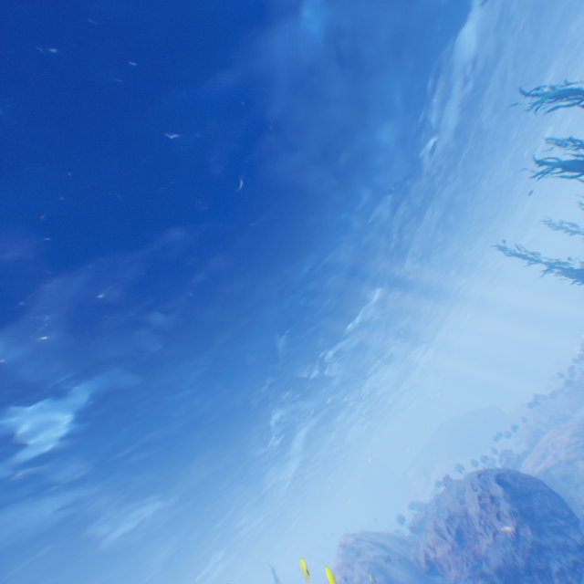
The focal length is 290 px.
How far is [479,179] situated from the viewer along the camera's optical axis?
2078 cm

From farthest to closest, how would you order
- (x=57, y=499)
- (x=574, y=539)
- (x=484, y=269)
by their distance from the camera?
1. (x=484, y=269)
2. (x=57, y=499)
3. (x=574, y=539)

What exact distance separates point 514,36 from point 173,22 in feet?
55.9

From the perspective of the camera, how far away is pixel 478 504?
9.64 metres

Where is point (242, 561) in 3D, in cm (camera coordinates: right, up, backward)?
(-602, -3264, -3534)

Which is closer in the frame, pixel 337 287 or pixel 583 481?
pixel 583 481

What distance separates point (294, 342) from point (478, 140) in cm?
1631

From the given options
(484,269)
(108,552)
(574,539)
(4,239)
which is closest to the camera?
(4,239)

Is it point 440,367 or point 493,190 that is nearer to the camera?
point 493,190

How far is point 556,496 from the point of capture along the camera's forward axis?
401 inches

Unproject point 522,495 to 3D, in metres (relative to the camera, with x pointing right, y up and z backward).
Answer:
(7.56, -6.67, -9.59)

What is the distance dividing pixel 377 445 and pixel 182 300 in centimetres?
6149

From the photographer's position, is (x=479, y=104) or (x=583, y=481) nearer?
(x=583, y=481)

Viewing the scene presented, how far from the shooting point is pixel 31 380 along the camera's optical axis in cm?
792

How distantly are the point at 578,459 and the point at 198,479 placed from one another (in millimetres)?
17962

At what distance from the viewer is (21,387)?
25.8 ft

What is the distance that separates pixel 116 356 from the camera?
9.23 meters

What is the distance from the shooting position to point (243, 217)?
31.4ft

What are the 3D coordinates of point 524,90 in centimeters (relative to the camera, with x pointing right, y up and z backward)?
(1433, 1241, -1802)

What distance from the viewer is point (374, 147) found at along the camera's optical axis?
39.1 ft

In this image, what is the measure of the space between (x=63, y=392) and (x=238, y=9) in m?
11.1

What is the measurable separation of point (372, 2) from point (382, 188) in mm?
6623

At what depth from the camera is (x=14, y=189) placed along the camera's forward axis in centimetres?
577
